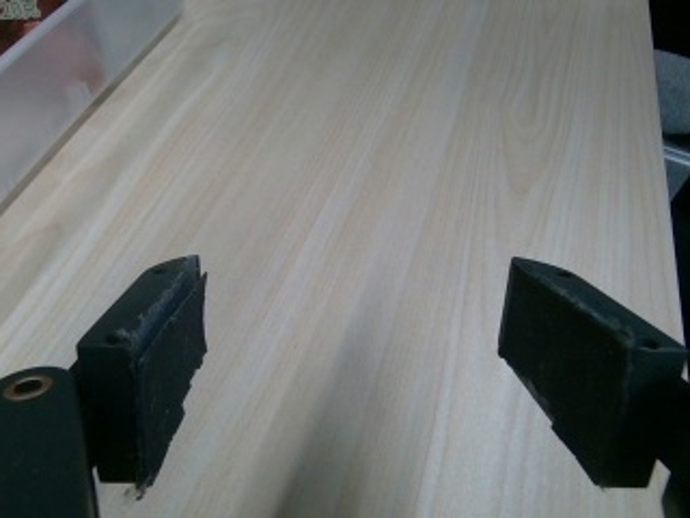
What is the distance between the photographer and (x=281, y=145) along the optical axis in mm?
208

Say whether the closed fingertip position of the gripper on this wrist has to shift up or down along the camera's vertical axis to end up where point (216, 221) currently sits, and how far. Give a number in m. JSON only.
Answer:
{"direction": "up", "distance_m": 0.021}

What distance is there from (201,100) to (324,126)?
6.0 centimetres

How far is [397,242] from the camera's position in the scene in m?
0.19

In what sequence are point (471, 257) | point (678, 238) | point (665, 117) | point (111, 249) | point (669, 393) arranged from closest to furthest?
point (669, 393) → point (111, 249) → point (471, 257) → point (678, 238) → point (665, 117)

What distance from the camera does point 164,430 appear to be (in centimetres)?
7.4

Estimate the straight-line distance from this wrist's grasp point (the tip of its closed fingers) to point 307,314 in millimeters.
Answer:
56

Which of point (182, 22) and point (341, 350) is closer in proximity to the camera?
point (341, 350)

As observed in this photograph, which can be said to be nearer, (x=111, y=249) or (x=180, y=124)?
(x=111, y=249)

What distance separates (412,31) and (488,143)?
9.5 cm

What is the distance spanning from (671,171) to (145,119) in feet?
4.38

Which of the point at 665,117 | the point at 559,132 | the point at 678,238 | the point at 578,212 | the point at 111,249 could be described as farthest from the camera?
the point at 665,117

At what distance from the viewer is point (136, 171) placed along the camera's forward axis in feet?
0.61

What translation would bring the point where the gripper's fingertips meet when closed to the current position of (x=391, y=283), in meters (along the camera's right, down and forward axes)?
(0.015, 0.003, 0.064)

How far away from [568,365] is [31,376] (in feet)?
0.28

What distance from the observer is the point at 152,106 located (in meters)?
0.21

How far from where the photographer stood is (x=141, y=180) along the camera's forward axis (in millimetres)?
186

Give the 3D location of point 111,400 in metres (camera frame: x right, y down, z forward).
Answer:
(-0.033, 0.020, 0.064)

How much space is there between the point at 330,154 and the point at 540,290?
0.450ft

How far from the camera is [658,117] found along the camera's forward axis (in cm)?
26.3

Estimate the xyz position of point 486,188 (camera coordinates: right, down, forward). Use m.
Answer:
(0.062, -0.031, 0.212)

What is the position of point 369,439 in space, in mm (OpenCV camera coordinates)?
(7, 55, 144)

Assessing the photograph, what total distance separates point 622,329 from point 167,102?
0.20 m

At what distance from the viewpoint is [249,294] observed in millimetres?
165

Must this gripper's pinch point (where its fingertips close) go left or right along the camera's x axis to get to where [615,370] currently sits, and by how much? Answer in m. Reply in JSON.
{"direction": "right", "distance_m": 0.038}

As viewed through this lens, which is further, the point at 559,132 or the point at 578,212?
the point at 559,132

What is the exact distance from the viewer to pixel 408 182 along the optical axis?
0.680ft
